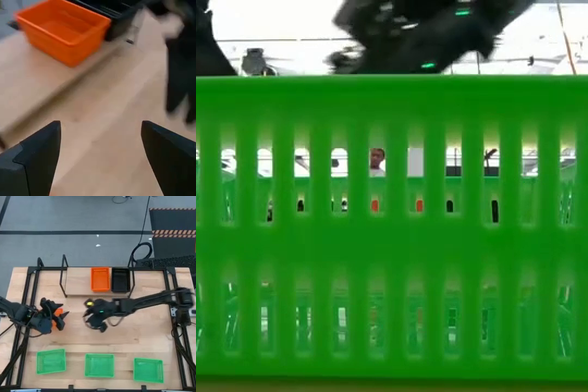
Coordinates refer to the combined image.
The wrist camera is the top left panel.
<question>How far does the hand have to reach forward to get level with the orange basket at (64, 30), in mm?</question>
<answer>approximately 341 mm</answer>
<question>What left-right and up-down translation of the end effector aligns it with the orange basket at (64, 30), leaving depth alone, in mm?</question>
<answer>left: 58 mm, up: 68 mm</answer>
